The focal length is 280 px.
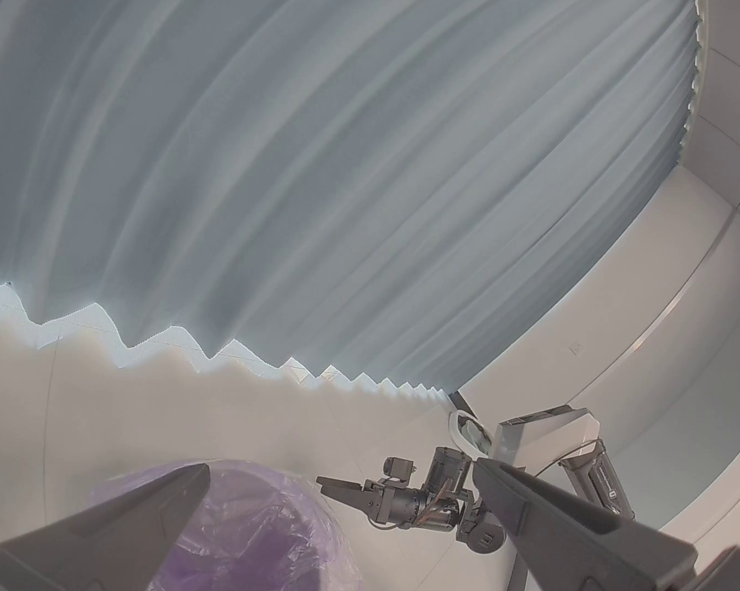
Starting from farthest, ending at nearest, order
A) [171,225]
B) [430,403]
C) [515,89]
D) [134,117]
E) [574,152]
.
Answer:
[430,403] → [574,152] → [515,89] → [171,225] → [134,117]

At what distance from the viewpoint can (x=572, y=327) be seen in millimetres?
1769

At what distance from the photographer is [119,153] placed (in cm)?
32.0

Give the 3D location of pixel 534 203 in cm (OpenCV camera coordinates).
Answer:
(55.7, -31.8, 89.1)

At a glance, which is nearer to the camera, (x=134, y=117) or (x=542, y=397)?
(x=134, y=117)

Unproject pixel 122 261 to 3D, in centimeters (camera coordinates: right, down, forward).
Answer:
(-43.6, -7.4, 39.5)

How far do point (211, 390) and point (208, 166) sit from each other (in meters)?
0.504

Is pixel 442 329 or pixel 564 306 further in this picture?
pixel 564 306

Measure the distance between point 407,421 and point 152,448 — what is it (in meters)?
1.098

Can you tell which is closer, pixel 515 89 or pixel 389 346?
pixel 515 89

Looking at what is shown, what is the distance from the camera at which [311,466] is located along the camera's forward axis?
2.125 ft

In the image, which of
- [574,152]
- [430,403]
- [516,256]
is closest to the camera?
[574,152]

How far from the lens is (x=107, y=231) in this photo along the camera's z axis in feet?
1.207

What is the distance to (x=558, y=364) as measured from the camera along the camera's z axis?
1756 mm

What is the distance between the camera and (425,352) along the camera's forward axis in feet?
4.081

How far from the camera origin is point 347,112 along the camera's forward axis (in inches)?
18.84

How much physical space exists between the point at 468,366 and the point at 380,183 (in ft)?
4.874

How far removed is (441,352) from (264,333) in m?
0.862

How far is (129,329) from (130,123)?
1.277 ft

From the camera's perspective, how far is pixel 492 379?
1.943 meters

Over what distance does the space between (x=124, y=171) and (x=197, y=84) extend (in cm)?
18.0

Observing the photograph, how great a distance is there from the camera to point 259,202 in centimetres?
53.0

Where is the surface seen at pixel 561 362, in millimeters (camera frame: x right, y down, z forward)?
(1332, 429, 1751)
